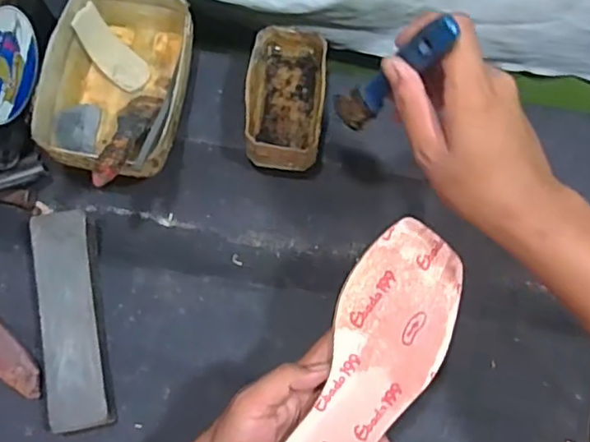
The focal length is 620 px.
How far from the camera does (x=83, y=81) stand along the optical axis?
0.634 m

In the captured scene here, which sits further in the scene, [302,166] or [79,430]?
[302,166]

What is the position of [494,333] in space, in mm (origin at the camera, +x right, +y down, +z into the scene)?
(192, 109, 595)

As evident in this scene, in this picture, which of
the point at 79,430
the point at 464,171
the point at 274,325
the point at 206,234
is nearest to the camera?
the point at 464,171

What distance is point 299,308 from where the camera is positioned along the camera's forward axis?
0.599 meters

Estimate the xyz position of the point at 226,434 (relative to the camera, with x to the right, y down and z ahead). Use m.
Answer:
(-0.048, 0.150, 0.435)

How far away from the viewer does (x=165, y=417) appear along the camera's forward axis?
0.569 meters

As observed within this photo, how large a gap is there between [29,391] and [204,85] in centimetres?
33.9

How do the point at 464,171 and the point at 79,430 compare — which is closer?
the point at 464,171

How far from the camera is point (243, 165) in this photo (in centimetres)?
63.9

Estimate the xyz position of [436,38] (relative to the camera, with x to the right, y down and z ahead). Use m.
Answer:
(0.082, -0.106, 0.359)

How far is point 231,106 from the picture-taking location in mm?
641

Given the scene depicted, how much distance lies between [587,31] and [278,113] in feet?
1.565

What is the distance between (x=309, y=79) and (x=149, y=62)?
0.170 m

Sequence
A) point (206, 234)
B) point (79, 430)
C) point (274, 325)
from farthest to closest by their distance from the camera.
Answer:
1. point (206, 234)
2. point (274, 325)
3. point (79, 430)

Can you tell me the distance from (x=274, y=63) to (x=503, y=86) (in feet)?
1.033

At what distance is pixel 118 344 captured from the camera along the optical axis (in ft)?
1.926

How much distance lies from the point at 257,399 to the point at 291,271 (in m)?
0.202

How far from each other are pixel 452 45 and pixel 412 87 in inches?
1.50

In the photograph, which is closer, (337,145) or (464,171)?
(464,171)

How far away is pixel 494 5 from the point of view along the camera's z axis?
79.0 cm

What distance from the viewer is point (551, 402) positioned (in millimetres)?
581

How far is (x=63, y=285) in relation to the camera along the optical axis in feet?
1.833
